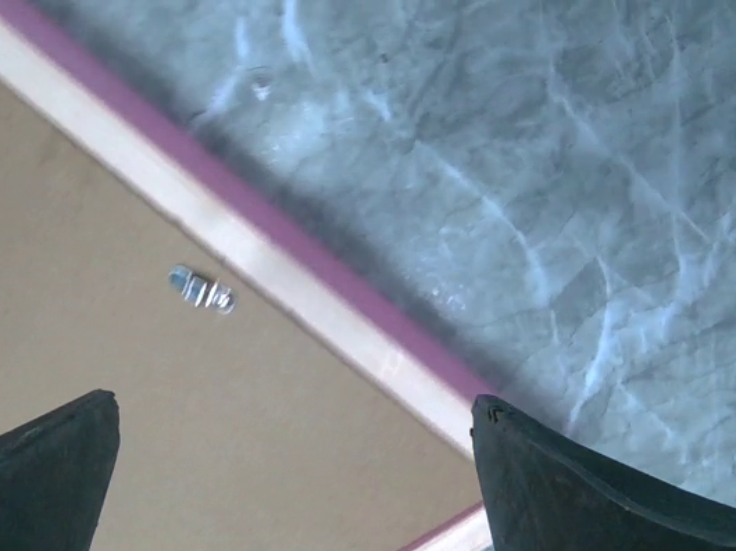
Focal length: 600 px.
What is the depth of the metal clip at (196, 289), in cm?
22.5
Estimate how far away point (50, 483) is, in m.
0.112
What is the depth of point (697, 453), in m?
0.203
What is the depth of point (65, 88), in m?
0.183
